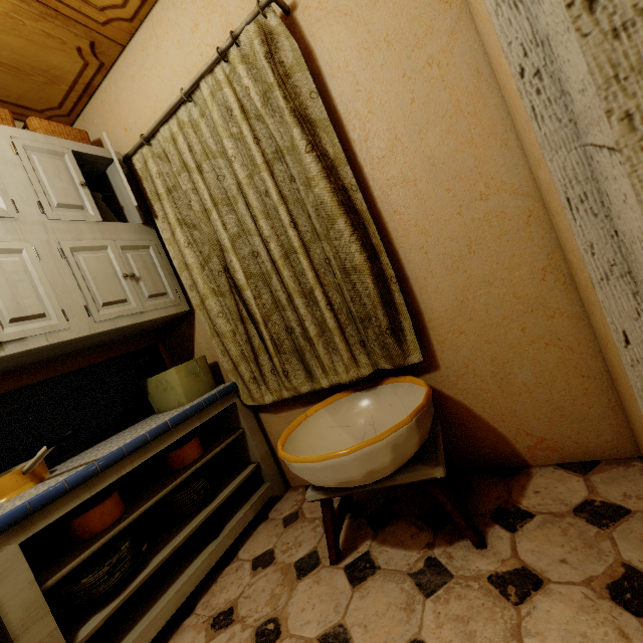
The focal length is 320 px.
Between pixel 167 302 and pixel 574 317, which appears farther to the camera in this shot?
pixel 167 302

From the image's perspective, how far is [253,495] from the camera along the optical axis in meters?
1.96

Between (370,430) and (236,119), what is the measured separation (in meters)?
1.67

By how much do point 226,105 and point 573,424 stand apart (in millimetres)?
2170

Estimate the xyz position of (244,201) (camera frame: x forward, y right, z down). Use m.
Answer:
(1.69, -0.40, -0.63)

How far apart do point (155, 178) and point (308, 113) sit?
1073mm

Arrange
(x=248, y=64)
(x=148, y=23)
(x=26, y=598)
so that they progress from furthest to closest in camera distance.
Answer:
(x=148, y=23)
(x=248, y=64)
(x=26, y=598)

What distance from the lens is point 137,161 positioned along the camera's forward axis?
6.40ft

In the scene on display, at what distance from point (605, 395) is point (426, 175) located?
3.75ft

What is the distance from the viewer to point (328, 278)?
160cm

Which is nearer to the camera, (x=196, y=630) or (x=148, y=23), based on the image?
(x=196, y=630)

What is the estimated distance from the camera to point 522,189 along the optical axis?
1239 millimetres

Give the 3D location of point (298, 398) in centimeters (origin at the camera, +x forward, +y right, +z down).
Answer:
(196, -14, 47)

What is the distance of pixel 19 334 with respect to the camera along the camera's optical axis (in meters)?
1.37

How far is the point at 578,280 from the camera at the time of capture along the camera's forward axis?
1166 mm

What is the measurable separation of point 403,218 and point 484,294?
0.49 m

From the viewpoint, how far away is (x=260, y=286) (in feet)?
5.76

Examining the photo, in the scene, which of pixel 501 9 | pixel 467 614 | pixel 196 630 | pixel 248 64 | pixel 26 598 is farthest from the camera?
pixel 248 64

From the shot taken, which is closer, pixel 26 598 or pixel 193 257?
pixel 26 598

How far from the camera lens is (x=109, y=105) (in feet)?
6.91

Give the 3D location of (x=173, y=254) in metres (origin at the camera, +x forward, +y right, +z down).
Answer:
(2.00, -0.92, -0.42)

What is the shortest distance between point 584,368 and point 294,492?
1.71m

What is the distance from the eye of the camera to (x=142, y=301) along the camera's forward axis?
73.9 inches
